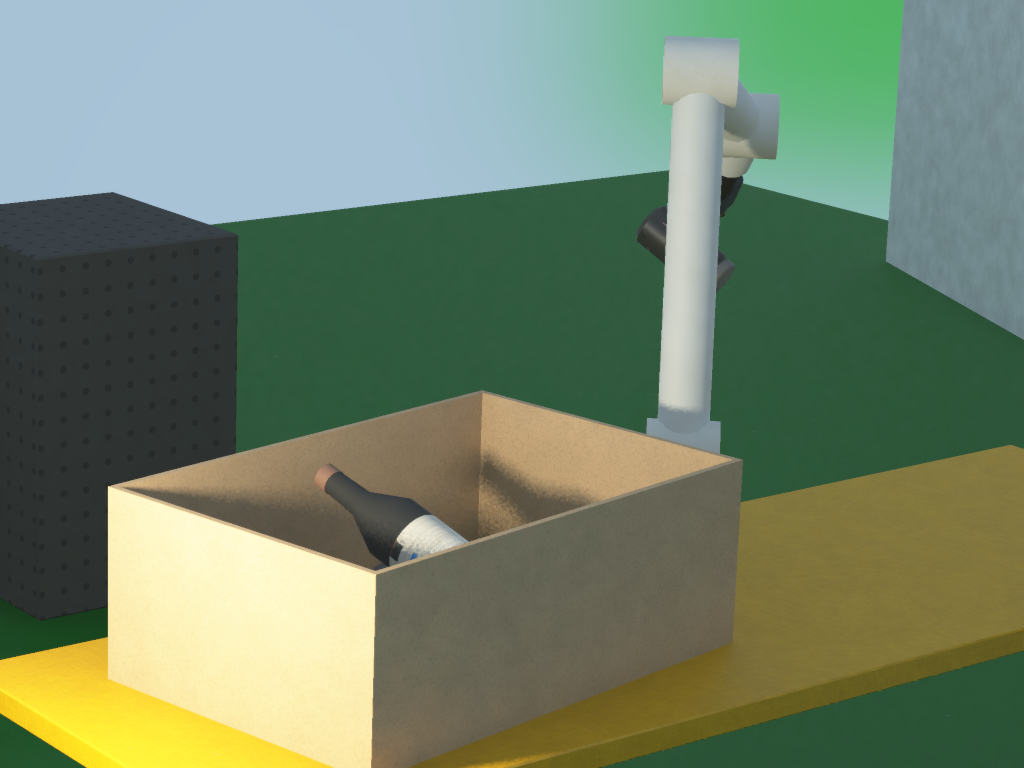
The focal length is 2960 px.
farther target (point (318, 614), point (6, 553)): Point (6, 553).
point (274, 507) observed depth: 3.37 m.
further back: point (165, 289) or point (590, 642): Point (165, 289).
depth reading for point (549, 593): 3.14 m.
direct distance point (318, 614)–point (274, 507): 0.40 m.
